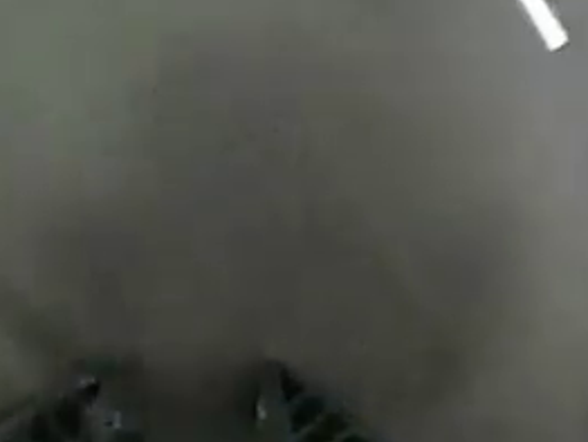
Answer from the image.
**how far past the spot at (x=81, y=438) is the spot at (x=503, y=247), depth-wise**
roughly 2.9 cm

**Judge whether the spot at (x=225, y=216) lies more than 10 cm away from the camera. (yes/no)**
yes

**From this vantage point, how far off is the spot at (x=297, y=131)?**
roughly 14.6 cm

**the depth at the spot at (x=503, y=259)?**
roughly 14.6 cm

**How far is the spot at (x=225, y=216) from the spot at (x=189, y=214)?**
roughly 0.5 cm

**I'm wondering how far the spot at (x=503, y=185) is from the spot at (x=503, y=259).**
roughly 1.0 cm

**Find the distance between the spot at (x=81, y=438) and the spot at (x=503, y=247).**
roughly 6.5 cm

